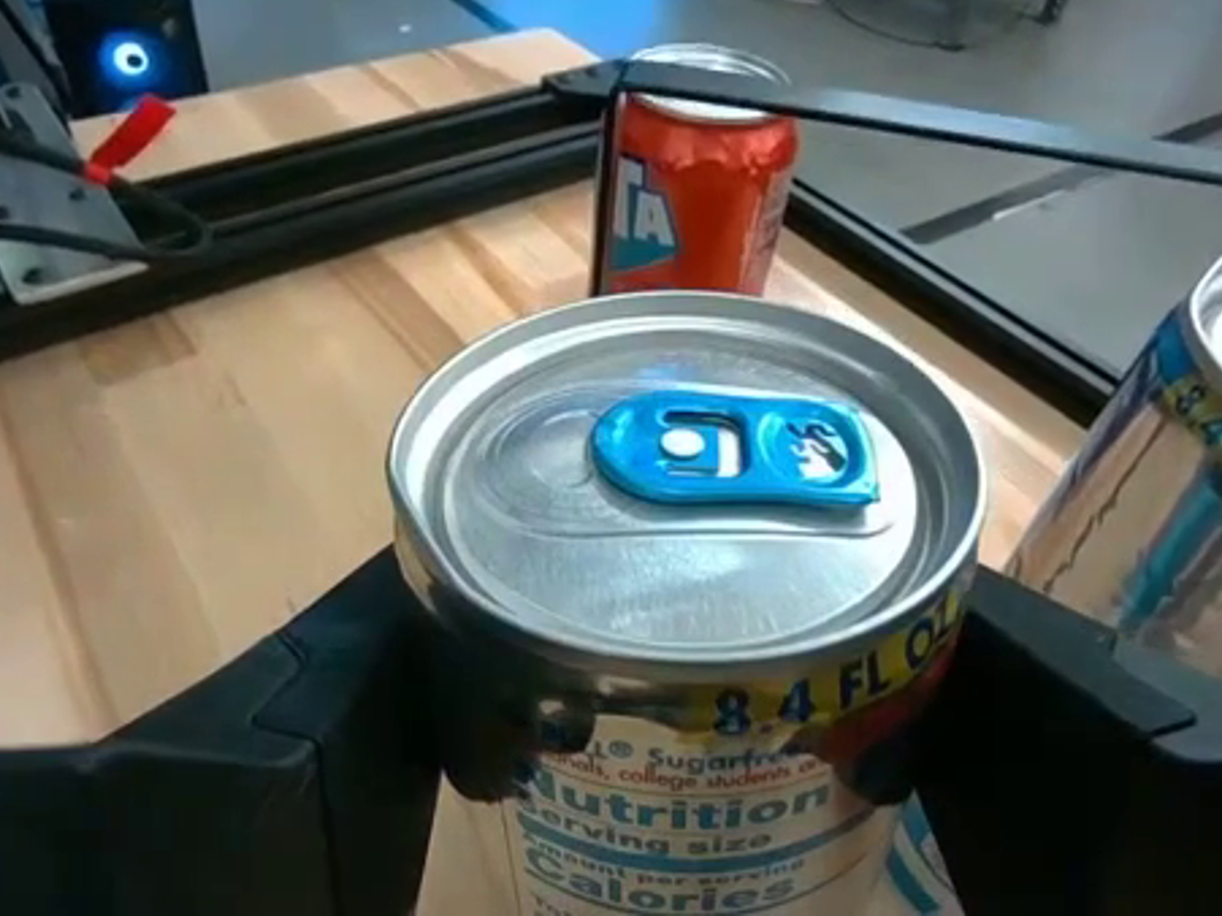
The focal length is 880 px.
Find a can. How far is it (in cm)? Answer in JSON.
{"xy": [686, 592], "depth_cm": 7.2}
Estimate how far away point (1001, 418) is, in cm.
35.8
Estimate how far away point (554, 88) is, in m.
0.495
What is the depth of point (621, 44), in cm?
263.8
